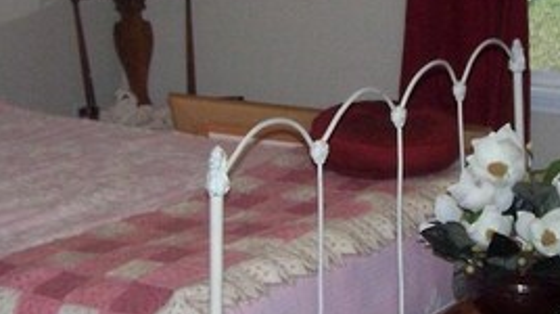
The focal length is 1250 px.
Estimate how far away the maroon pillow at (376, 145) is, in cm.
300.6
